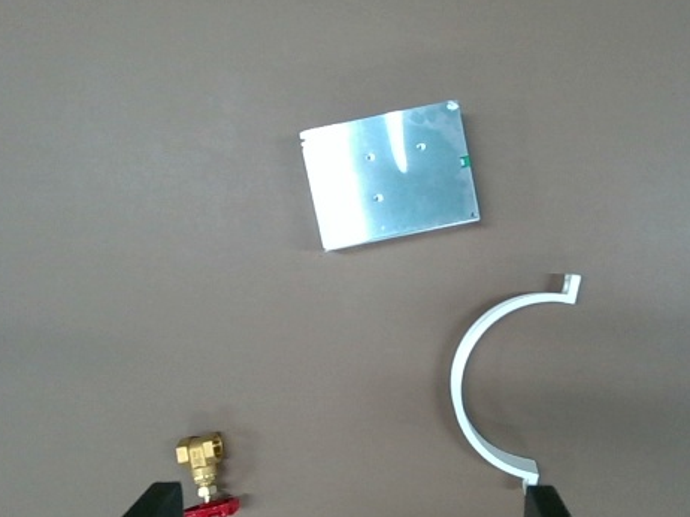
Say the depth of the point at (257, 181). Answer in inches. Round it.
Approx. 21 inches.
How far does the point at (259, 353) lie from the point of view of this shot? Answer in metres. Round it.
Approx. 0.53 metres.
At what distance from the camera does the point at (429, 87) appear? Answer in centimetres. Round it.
Approx. 51 centimetres.
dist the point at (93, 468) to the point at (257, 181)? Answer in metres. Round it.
Approx. 0.31 metres.
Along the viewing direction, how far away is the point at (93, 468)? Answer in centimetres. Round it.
Approx. 55 centimetres.
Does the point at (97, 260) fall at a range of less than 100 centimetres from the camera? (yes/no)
Yes.
